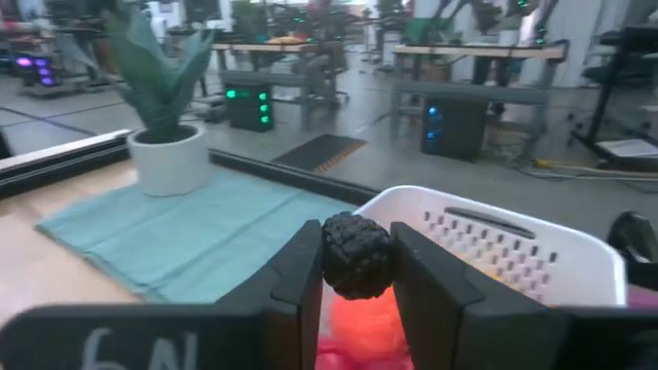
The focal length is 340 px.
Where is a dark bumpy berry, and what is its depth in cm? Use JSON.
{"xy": [358, 255], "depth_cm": 9.7}
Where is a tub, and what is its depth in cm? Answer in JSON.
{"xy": [494, 242], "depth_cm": 24.9}
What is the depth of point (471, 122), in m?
2.584
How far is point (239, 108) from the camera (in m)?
3.484
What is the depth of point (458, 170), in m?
2.483
